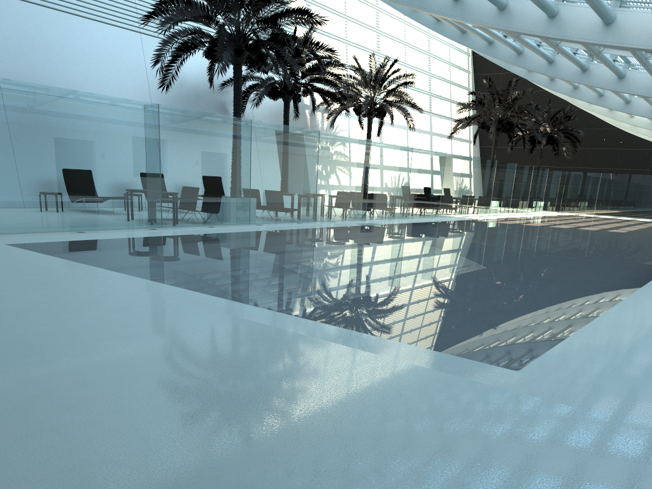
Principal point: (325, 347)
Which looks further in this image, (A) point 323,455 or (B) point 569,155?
(B) point 569,155

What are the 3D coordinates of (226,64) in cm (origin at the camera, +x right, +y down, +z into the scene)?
(-237, -679, 1331)

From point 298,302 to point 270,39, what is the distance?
10893 mm

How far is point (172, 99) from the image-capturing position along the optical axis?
65.5ft

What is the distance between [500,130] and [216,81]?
15.2 meters

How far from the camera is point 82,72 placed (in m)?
17.3

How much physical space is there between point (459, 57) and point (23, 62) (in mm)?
31395

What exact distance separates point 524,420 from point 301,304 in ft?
11.1

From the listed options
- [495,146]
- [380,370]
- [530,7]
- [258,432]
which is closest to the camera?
[258,432]

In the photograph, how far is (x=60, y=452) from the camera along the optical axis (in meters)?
2.63

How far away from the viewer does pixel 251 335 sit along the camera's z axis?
15.4 ft

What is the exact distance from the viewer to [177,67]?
598 inches

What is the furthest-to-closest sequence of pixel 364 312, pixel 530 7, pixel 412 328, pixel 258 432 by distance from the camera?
pixel 530 7
pixel 364 312
pixel 412 328
pixel 258 432

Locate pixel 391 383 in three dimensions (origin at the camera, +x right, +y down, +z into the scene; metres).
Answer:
(0.45, 0.24, 3.79)

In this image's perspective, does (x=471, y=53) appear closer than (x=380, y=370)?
No

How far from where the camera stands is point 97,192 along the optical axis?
11402 mm

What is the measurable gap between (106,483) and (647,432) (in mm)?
2959

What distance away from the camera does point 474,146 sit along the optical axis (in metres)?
40.7

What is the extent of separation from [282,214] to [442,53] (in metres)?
27.4

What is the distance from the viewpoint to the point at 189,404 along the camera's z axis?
3252 millimetres

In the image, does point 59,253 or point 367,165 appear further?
point 367,165

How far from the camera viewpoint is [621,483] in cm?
265

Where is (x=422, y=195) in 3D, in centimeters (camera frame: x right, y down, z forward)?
(386, -608, 2221)
